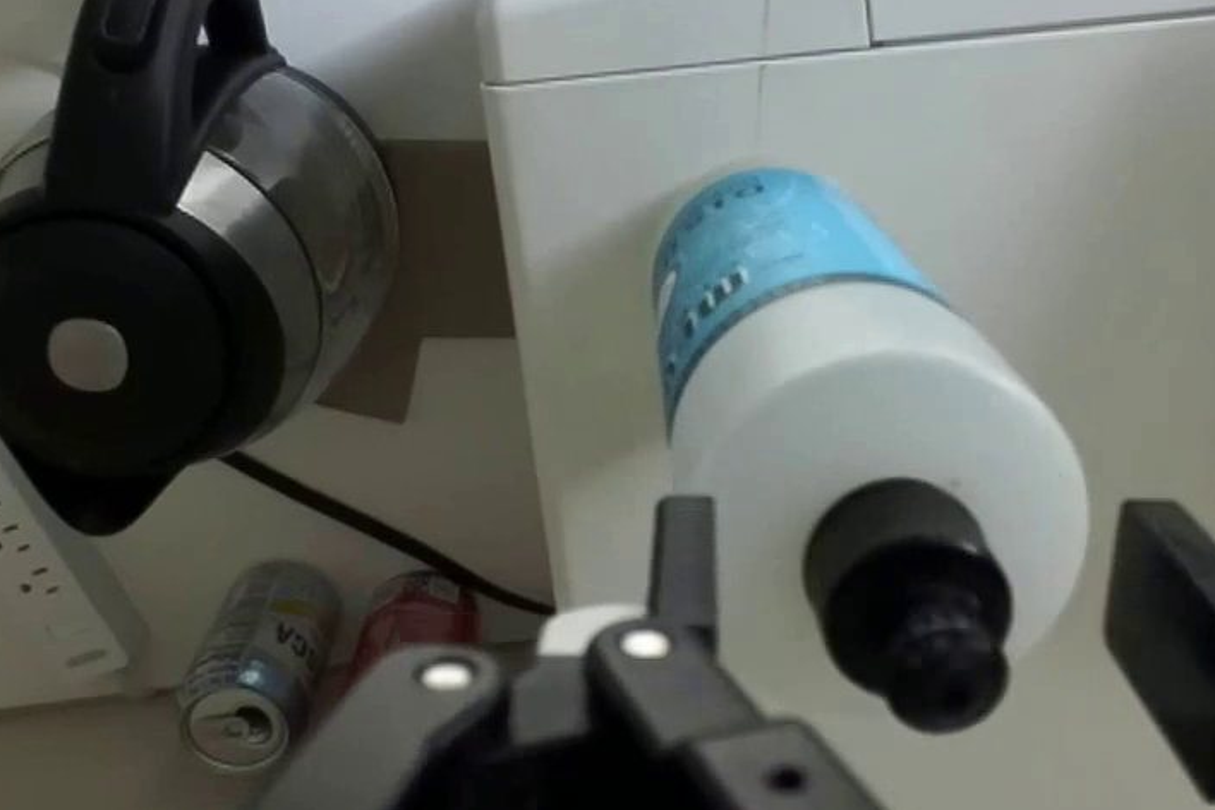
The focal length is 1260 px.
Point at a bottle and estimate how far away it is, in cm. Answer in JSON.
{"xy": [869, 441], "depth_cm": 19.1}
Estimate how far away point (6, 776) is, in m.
0.689
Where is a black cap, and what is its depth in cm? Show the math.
Position in the image: (906, 584)
Edges: (828, 651), (997, 566)
Size in pixels = √((997 − 828)² + (651 − 566)²) = 189 px
Real size ≈ 2.6 cm
Distance from the camera = focal length × real size / size in pixels = 1260 × 2.6 / 189 = 17.3 cm
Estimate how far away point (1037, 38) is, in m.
0.332
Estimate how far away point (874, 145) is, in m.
0.340
